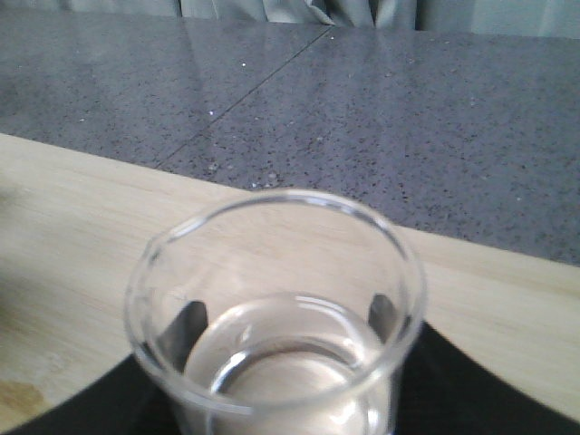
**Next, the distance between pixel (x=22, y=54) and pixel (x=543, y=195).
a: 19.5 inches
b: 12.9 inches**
a

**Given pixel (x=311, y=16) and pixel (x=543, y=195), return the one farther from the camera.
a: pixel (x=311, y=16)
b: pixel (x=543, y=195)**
a

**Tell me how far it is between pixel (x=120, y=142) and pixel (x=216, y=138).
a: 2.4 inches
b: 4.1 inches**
a

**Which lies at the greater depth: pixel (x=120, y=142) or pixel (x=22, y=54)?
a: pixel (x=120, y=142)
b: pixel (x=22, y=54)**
b

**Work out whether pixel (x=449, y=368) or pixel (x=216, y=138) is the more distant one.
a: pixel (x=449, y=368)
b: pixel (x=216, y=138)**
b

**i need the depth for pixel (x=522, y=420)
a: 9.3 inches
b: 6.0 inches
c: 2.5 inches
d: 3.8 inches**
c

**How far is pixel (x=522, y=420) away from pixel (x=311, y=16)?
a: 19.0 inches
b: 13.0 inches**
a

